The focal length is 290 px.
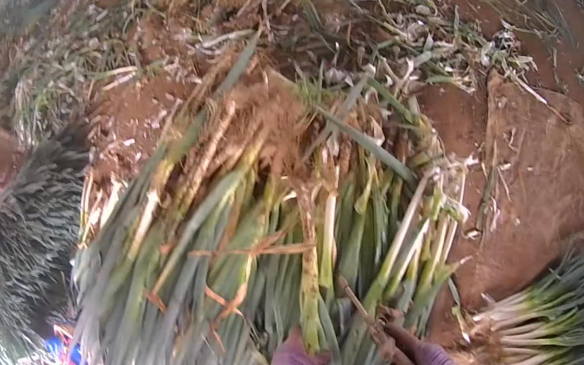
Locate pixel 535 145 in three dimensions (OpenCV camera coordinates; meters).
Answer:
(1.437, -0.229, 1.227)

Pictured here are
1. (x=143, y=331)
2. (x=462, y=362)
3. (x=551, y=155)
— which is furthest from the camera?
(x=551, y=155)

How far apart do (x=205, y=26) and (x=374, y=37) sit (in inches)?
43.36

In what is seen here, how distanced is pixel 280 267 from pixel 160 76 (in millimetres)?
1629

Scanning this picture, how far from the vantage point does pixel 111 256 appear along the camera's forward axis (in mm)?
675

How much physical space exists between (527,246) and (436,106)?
0.89 m

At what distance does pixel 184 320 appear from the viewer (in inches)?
22.79

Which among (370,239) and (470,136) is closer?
(370,239)

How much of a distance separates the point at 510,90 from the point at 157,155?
1.95 m

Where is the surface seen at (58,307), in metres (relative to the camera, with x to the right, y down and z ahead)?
(-1.756, 0.927, 1.462)

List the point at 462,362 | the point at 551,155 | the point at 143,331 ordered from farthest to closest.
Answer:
the point at 551,155 > the point at 462,362 > the point at 143,331

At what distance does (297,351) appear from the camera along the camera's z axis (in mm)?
406

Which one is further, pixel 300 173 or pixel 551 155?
pixel 551 155

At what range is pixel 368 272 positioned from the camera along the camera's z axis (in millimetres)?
694

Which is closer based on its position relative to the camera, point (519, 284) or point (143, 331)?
point (143, 331)

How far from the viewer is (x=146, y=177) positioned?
28.41 inches

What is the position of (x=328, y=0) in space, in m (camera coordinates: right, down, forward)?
(0.264, -1.267, 1.694)

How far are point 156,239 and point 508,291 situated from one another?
4.823ft

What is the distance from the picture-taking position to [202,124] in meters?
0.64

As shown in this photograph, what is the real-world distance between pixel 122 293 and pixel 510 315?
5.088 ft

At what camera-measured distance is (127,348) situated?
58.0 cm

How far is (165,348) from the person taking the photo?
569 mm

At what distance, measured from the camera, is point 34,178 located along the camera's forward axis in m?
1.36
